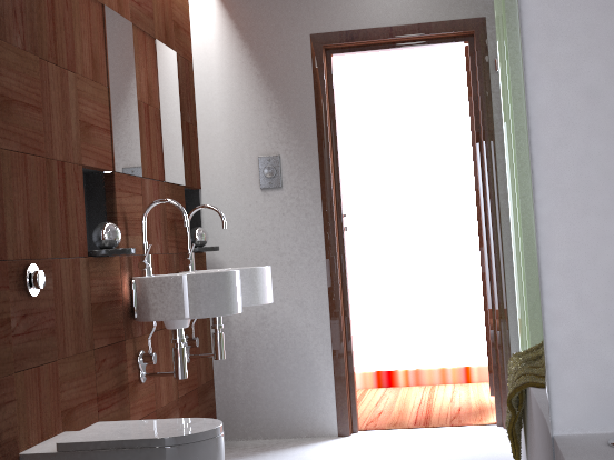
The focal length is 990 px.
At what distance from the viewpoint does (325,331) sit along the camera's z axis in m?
2.35

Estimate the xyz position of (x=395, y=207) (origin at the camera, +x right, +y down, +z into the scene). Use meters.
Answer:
(0.21, -0.05, 2.33)

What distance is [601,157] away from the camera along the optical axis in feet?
7.47

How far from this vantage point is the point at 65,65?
2.46 meters

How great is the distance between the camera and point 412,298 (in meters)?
2.32

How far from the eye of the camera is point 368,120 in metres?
2.34

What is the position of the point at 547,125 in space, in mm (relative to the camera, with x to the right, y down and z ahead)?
(564, -246, 2296)

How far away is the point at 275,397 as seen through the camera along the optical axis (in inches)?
93.1

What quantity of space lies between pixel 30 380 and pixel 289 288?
2.27 feet

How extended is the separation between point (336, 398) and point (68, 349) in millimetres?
674

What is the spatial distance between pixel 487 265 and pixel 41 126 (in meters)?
1.15

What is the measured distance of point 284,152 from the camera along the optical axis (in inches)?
93.3

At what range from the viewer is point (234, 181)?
2.39 metres

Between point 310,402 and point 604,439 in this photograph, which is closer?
point 604,439

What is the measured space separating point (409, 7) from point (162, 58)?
0.61m

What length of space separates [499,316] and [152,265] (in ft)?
2.76

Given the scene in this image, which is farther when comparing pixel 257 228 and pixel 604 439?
pixel 257 228

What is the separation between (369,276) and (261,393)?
0.38 metres

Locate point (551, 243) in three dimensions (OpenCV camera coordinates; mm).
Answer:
(570, 33, 2291)

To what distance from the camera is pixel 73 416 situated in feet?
8.02
